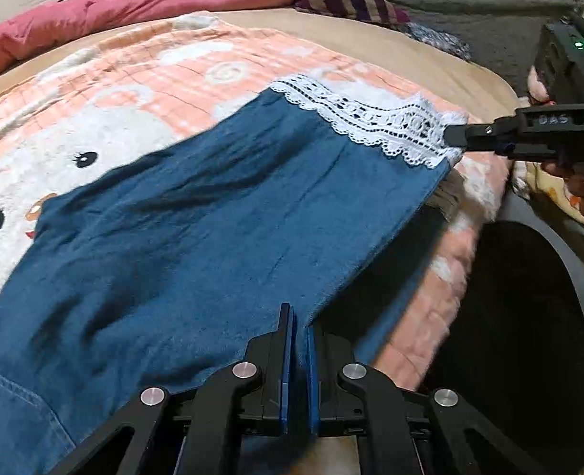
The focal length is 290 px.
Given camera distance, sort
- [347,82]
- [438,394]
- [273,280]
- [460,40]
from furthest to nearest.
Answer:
[460,40]
[347,82]
[273,280]
[438,394]

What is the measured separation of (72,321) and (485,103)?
2.354ft

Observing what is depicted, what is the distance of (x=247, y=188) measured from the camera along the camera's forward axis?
0.203 meters

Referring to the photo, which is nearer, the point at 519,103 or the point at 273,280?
the point at 273,280

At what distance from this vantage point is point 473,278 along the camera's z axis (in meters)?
0.218

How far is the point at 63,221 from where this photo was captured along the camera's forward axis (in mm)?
156

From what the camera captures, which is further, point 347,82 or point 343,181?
point 347,82

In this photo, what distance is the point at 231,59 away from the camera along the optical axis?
15.60 inches

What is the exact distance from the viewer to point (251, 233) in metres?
0.179

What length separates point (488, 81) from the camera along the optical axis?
26.39 inches

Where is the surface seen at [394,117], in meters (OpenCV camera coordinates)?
(0.088, -0.104, 0.229)

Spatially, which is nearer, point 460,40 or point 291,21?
point 291,21

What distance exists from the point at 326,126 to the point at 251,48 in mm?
323

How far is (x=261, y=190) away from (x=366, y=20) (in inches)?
41.63

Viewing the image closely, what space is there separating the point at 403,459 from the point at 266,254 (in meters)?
0.135

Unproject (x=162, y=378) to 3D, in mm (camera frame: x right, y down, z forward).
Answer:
(-62, 66, 119)

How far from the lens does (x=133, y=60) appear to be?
14.65 inches

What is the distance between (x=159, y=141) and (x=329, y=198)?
0.171m

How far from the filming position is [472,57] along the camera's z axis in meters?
0.895

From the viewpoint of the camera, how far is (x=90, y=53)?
0.384m

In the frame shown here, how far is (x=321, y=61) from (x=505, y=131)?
0.359 meters

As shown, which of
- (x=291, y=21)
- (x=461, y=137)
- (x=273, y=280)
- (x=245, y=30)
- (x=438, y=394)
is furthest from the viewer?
(x=291, y=21)

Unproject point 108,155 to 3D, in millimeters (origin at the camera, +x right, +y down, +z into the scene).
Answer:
(-174, -79, 233)
